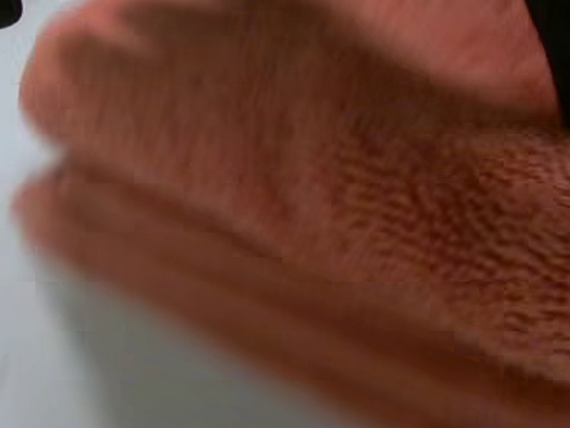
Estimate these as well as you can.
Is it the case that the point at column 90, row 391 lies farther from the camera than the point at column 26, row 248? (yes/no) no
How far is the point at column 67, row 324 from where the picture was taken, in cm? 17.3
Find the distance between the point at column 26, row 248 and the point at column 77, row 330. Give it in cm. 4.7
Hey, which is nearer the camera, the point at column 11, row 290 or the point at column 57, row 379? point at column 57, row 379
